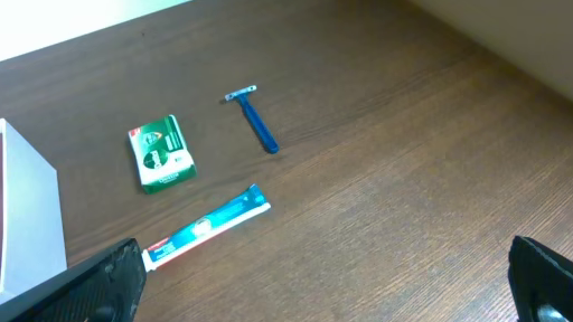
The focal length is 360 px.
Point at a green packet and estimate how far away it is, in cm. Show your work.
Pixel: (165, 161)
Endpoints: (137, 163), (186, 144)
Size in pixels = √((186 − 137)² + (163 − 144)²) = 53 px
Physical size ≈ 5.6 cm
Depth = focal length × physical size / size in pixels = 360 × 5.6 / 53 = 38.0 cm
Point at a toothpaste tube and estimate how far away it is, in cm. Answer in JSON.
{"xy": [249, 205], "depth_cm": 38.4}
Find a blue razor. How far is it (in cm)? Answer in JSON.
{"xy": [238, 94], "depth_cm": 50.0}
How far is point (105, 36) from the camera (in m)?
0.614
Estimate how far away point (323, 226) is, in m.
0.377
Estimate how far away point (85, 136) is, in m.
0.464
